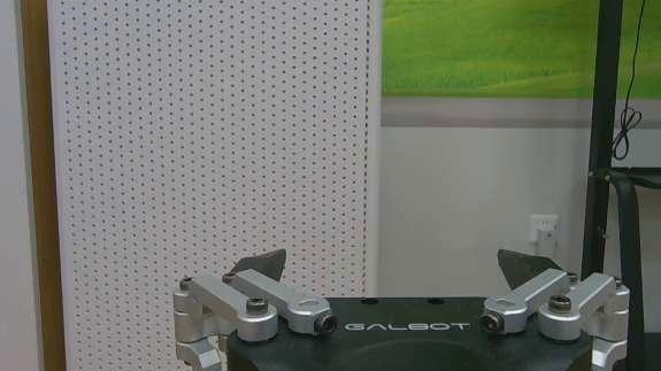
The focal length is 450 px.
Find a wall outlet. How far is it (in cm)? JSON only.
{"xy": [543, 225], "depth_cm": 132.2}
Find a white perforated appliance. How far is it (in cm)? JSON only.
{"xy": [215, 33], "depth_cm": 73.9}
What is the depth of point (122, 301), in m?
0.79
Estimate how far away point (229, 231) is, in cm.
77.6
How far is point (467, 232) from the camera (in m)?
1.33
